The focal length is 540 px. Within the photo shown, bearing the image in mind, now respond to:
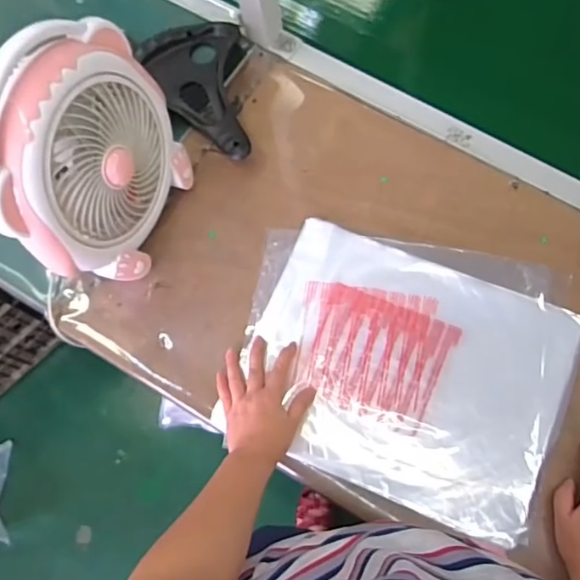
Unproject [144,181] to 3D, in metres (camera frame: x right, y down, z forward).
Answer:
(-0.177, -0.132, 0.724)

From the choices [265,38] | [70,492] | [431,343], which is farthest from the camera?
[70,492]

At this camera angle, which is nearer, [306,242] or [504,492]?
[504,492]

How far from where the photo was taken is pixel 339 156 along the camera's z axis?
0.80m

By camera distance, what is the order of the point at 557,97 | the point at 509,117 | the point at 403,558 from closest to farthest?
the point at 403,558 < the point at 557,97 < the point at 509,117

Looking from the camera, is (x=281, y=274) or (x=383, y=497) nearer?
(x=383, y=497)

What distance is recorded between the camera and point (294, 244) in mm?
752

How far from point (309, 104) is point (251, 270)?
27.5 centimetres

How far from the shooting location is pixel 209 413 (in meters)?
0.69

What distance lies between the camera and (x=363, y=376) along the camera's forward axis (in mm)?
676

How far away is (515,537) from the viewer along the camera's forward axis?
0.58 m

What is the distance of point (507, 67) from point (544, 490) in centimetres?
82.8

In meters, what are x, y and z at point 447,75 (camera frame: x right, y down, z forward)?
(0.348, -0.458, 1.197)

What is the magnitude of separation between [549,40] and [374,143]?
461 millimetres

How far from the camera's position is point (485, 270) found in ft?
2.36

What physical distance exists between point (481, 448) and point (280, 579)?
31.6 cm

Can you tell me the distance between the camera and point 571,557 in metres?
0.55

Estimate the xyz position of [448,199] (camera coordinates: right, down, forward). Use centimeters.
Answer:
(21.9, -12.1, 73.3)

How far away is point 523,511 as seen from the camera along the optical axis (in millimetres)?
589

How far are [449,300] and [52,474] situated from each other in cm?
116.4

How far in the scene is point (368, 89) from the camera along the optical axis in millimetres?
826

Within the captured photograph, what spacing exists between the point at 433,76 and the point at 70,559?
143.0 cm

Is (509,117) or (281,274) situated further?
(509,117)
